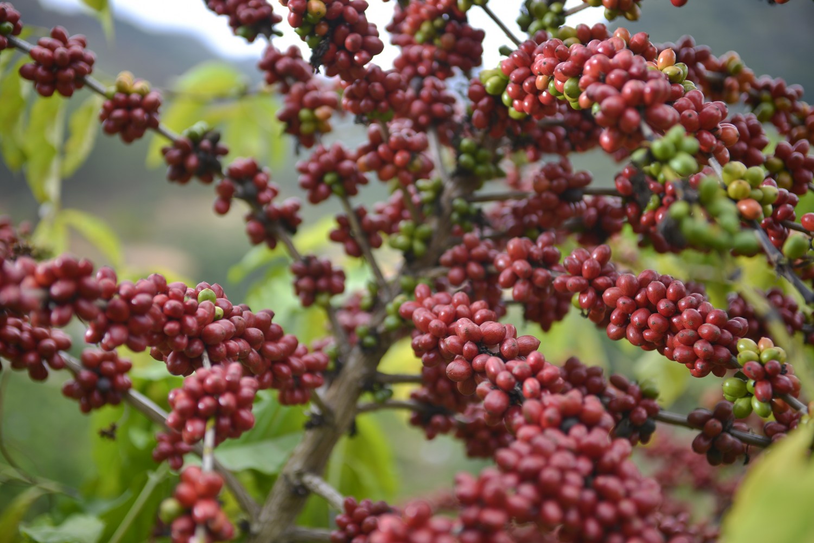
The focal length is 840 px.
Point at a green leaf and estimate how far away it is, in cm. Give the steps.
Pixel: (45, 148)
Endpoints: (42, 203), (46, 97)
Apparent span = √((46 − 42)² + (203 − 97)²) = 106 px
Real span ≈ 10.8 cm
Depth = focal length × real span ÷ apparent span = 840 × 10.8 ÷ 106 = 85.6 cm
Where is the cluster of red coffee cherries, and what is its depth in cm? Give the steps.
Pixel: (213, 404)
Endpoints: (167, 425), (256, 383)
Apparent span = √((256 − 167)² + (425 − 383)²) = 98 px
Real span ≈ 5.8 cm
Depth = focal length × real span ÷ apparent span = 840 × 5.8 ÷ 98 = 49.7 cm
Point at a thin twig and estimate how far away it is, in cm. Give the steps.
Pixel: (92, 86)
Endpoints: (7, 36), (178, 136)
Apparent span = √((178 − 7)² + (136 − 36)²) = 198 px
Real span ≈ 15.6 cm
Depth = focal length × real span ÷ apparent span = 840 × 15.6 ÷ 198 = 66.2 cm
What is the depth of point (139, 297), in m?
0.498
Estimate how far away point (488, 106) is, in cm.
64.5
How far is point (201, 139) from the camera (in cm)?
69.0
